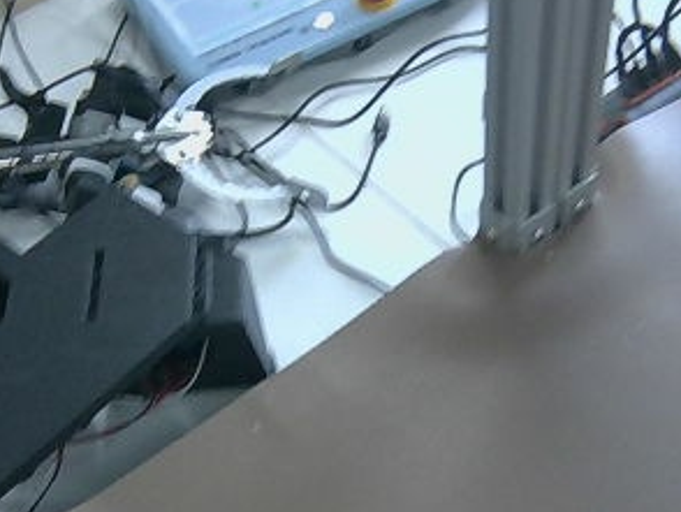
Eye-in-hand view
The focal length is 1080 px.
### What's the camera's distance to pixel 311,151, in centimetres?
Pixel 311,151 sits 86.6 centimetres from the camera.

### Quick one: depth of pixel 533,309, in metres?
Relative to the camera, pixel 533,309 sits at a depth of 0.598 metres.

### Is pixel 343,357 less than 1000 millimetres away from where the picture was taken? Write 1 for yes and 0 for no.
1

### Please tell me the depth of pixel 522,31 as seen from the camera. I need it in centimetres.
Relative to the camera, pixel 522,31 sits at a depth of 52.8 centimetres.

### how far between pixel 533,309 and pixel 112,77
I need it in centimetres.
The distance from pixel 533,309 to pixel 112,77 is 41.6 centimetres.

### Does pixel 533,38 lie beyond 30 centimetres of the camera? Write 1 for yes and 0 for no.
1

